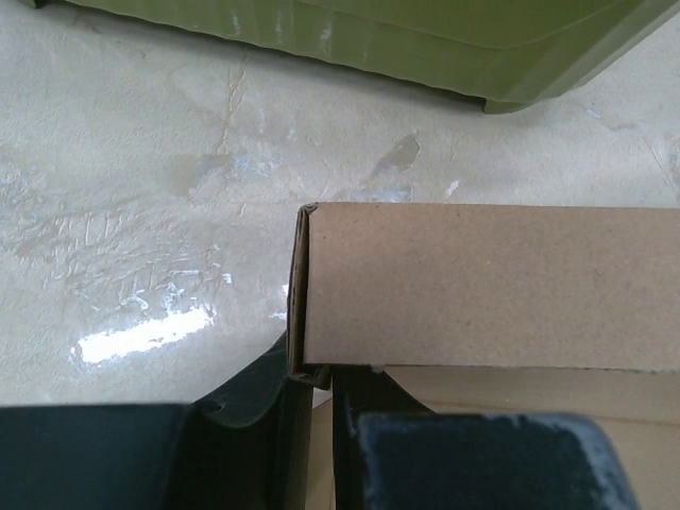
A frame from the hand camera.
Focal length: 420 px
the spot at column 265, row 279 distance to camera = 19.8 centimeters.
the spot at column 77, row 162 depth from viewpoint = 19.9 centimeters.
measured distance the spot at column 411, row 191 to the spot at column 116, row 188 = 14.5 centimeters.
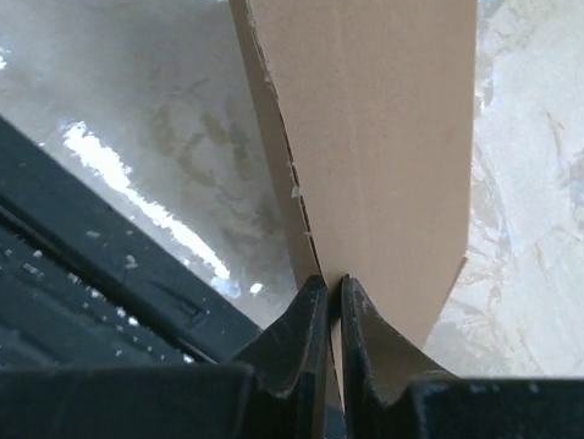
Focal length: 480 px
the spot at column 351, row 284 distance to camera = 13.0 centimeters.
the spot at column 130, row 208 depth from viewpoint = 26.5 centimeters.
measured distance the spot at column 128, row 254 to the spot at column 130, row 208 = 2.7 centimeters.
